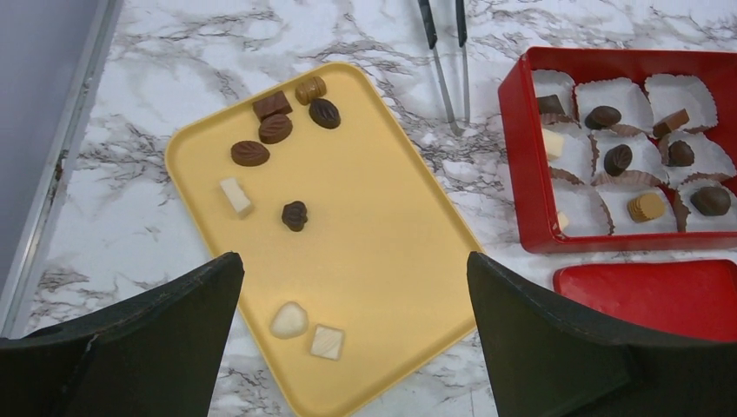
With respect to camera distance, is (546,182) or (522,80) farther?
(522,80)

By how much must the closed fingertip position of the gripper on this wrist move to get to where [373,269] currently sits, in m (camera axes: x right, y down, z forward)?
(0.008, 0.035, 0.208)

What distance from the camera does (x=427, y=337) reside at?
345 mm

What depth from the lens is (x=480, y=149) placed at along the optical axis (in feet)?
1.331

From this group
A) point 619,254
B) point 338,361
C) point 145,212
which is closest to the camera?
point 338,361

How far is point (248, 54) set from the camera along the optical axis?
0.412m

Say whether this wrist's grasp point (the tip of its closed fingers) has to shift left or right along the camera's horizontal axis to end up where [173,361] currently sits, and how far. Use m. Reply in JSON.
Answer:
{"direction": "left", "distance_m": 0.043}

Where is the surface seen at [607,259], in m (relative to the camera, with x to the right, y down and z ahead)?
(0.242, 0.048, 0.385)

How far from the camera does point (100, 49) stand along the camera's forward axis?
0.401m

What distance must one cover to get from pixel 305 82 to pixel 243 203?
142mm

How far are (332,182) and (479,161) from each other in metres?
0.158

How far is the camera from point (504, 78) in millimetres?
411

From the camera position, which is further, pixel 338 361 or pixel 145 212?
pixel 145 212

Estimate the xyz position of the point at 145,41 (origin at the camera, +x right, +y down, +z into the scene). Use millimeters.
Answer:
(-246, -187, 404)

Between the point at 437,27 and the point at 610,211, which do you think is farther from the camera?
the point at 437,27

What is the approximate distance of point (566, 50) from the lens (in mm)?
380

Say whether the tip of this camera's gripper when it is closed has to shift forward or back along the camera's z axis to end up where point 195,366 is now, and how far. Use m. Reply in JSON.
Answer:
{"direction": "back", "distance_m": 0.041}

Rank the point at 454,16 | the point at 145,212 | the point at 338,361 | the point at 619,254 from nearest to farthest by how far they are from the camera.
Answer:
the point at 338,361 → the point at 145,212 → the point at 619,254 → the point at 454,16

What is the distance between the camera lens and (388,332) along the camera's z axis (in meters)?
0.343

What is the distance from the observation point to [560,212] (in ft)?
1.237

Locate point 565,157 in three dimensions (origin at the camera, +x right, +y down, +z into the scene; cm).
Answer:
(20.8, -5.9, 40.2)

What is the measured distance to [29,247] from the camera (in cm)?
34.9

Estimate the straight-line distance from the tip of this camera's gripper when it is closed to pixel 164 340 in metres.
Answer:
0.073

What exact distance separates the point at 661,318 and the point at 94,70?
63.7 cm

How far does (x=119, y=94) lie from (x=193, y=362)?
1.266 ft

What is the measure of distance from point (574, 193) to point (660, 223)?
0.099 metres

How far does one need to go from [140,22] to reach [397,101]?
0.297 metres
